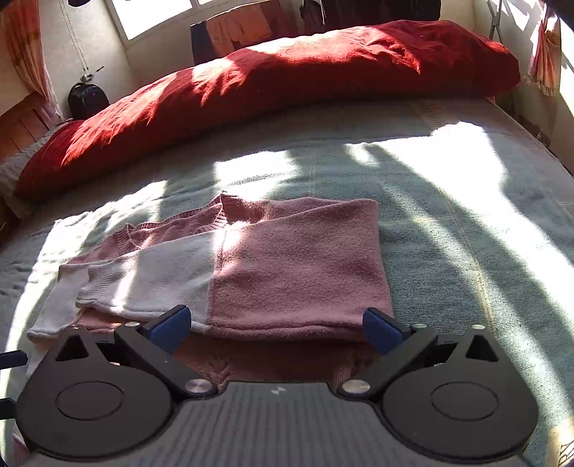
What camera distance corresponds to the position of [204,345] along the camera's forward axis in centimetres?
20.4

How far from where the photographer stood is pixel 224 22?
114.1 cm

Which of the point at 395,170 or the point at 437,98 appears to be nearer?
the point at 395,170

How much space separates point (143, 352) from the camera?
0.066 metres

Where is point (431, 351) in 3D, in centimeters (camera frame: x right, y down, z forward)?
(5.1, 3.4, 7.3)

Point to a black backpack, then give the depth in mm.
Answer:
[88, 101], 1271 mm

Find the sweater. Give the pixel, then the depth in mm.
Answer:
(294, 269), 224 mm

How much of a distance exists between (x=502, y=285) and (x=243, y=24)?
1682 mm

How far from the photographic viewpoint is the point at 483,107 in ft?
1.267

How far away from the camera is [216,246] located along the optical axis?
0.266m

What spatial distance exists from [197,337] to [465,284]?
0.233 metres

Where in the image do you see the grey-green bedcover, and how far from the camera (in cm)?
(448, 234), 22.6 cm

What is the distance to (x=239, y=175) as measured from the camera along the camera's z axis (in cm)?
38.9

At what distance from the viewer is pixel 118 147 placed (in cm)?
57.4

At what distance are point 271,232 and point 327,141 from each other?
216 millimetres

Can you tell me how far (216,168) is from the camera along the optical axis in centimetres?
43.1

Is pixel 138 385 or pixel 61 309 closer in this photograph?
pixel 138 385

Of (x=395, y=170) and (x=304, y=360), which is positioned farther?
(x=395, y=170)

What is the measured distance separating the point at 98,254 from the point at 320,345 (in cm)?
36.3

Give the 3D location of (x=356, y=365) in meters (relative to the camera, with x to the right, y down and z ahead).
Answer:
(0.052, 0.078, 0.158)
